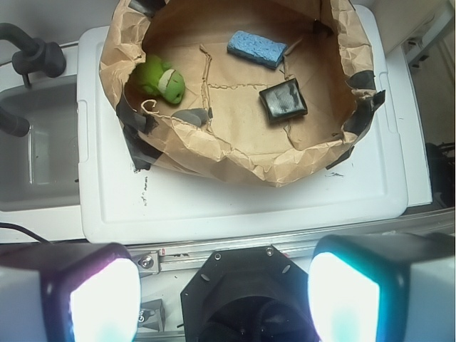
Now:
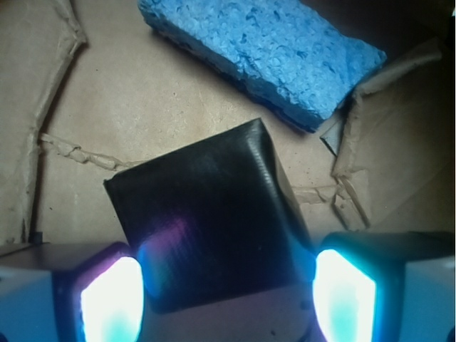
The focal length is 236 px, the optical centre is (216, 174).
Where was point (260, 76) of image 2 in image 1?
[259, 56]
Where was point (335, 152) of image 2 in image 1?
[283, 72]
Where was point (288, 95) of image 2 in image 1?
[266, 58]
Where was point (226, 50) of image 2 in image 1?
[251, 52]
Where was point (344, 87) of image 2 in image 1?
[278, 54]
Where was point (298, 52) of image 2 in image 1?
[266, 49]
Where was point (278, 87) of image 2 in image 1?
[264, 57]
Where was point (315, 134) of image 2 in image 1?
[277, 68]
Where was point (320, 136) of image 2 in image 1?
[279, 69]
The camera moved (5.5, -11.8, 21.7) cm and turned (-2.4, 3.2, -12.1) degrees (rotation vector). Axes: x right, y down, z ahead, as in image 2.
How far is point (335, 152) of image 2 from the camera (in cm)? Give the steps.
Same point in image 1: (283, 72)
Lens distortion: small
Without the rotation = (283, 72) rotated by (2.4, -3.2, 12.1) degrees = (291, 77)
Shift in y = 77 - 152 = -75 px
Pixels from centre = 77 - 174 = -97 px
Depth = (focal length * move down - pixels from centre * move ahead) / shift = (236 * (-11.8) - (-97) * 21.7) / (-75) = (-2784.8 - (-2104.9)) / (-75) = -679.9 / (-75) = 9.1 cm
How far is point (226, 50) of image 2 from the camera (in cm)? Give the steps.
Same point in image 1: (251, 52)
Lens distortion: small
Without the rotation = (251, 52) rotated by (2.4, -3.2, 12.1) degrees = (264, 49)
Shift in x = 264 - 226 = 38 px
Pixels from centre = 264 - 216 = 48 px
Depth = (focal length * move right - pixels from centre * move ahead) / shift = (236 * 5.5 - 48 * 21.7) / 38 = (1298 - 1041.6) / 38 = 256.4 / 38 = 6.7 cm
